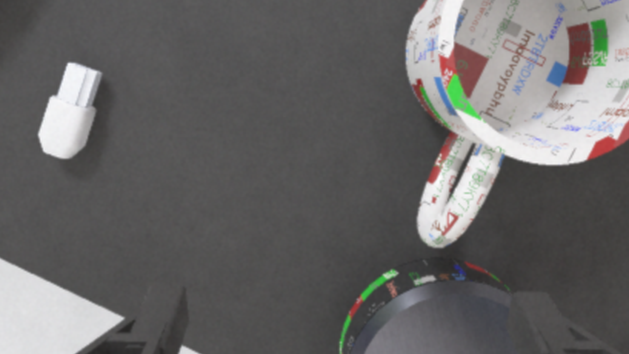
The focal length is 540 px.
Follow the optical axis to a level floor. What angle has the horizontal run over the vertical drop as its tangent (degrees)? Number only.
10
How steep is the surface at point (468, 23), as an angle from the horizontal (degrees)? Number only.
0
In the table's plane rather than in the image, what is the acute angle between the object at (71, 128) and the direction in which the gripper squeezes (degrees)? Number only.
71
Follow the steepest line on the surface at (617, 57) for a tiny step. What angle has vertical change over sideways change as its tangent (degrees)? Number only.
89
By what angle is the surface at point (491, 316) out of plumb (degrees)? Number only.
90
